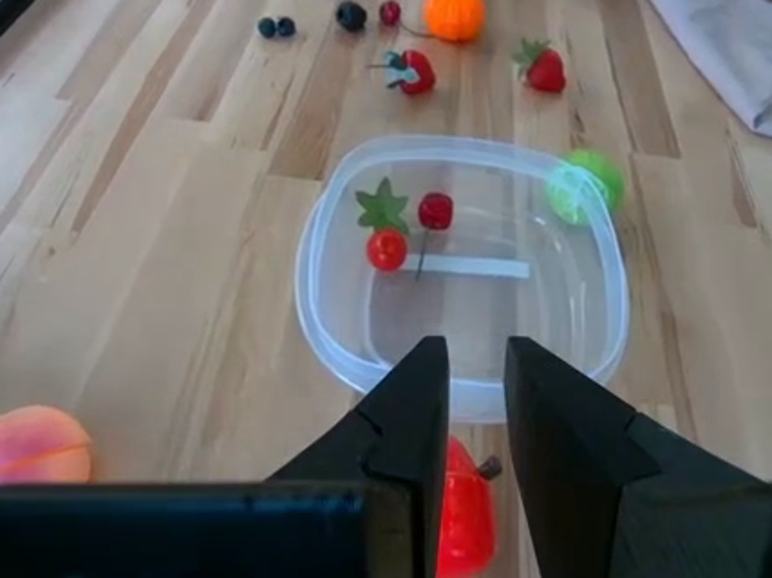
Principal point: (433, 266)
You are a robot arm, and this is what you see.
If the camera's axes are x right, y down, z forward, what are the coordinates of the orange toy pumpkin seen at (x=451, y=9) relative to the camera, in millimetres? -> [15, -215, 489]
